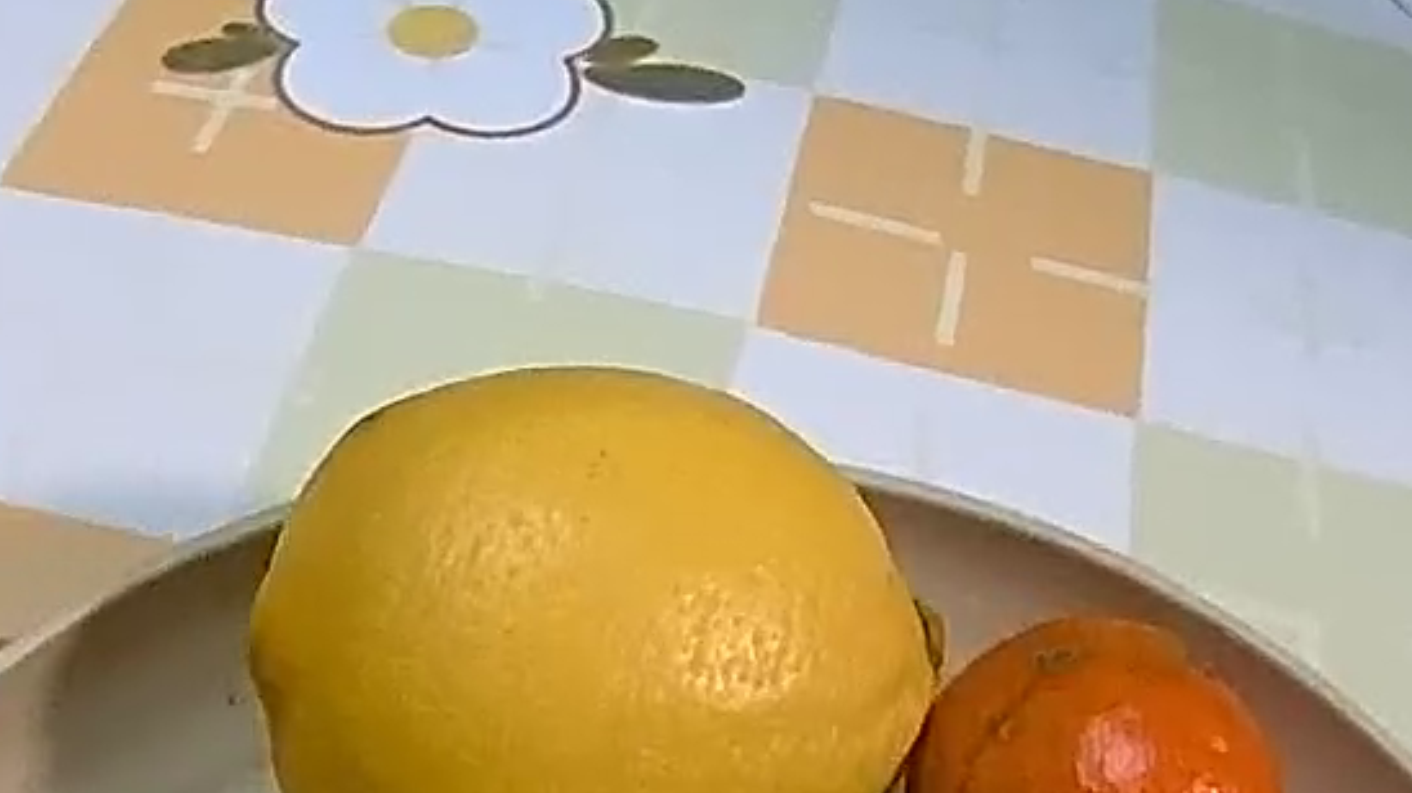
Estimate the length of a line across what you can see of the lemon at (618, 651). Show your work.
Physical size ≈ 6.2 cm
Edge pixels: (248, 651), (928, 651)
Size in pixels = 928 − 248 = 680 px
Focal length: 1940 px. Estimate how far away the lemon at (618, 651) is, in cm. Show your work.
Distance from the camera = focal length × physical size ÷ size in pixels = 1940 × 6.2 ÷ 680 = 17.7 cm
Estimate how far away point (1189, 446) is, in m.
0.25
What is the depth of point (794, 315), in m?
0.26
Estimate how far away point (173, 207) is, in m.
0.27
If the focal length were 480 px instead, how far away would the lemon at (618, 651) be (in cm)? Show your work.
Distance from the camera = focal length × physical size ÷ size in pixels = 480 × 6.2 ÷ 680 = 4.4 cm
